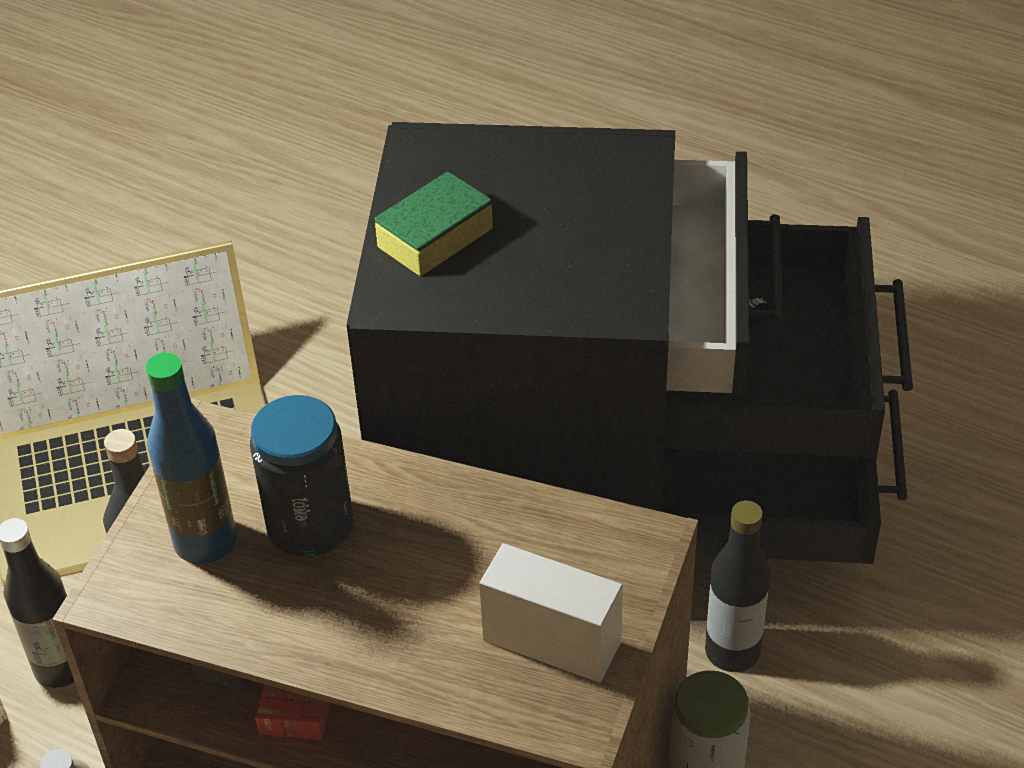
Between the laptop at (102, 381) and the bottle at (187, 467), the one more in the foreground is the bottle.
The surface at (753, 481) has a depth from the camera of 1.98 metres.
Between the jar at (301, 475) and the laptop at (102, 381), the distance is 0.67 metres.
distance from the bottle at (187, 467) to the surface at (687, 340) is roughly 0.52 metres
